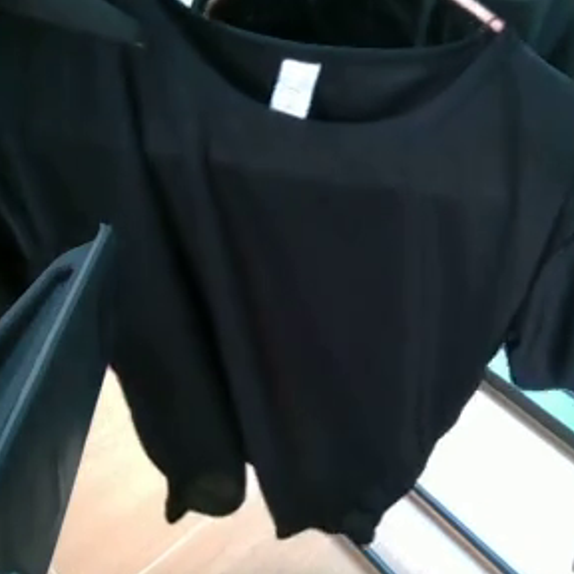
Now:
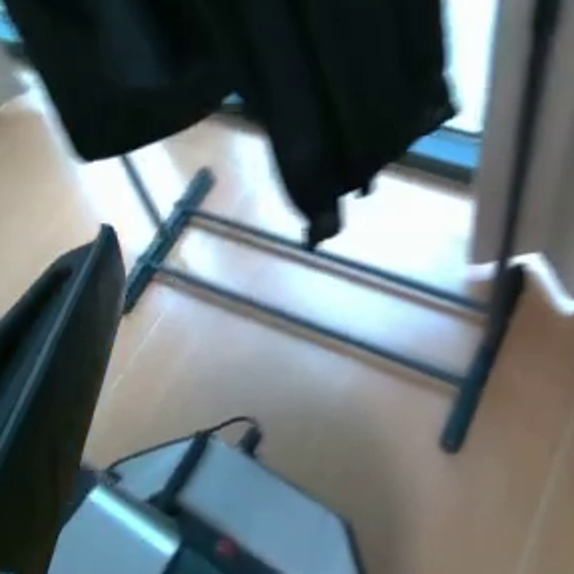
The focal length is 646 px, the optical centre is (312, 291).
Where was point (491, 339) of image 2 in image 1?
out of view
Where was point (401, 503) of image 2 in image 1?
out of view
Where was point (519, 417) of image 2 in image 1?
out of view
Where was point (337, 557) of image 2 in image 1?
out of view
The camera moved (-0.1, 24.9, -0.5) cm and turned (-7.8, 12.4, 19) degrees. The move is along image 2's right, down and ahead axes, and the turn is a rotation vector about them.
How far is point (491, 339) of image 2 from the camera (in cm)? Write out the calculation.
Match in image 1: out of view, so can't triangulate
Depth by eye ≈ 124.1 cm
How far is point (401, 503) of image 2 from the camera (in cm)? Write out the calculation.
Match in image 1: out of view, so can't triangulate
Depth by eye ≈ 114.4 cm
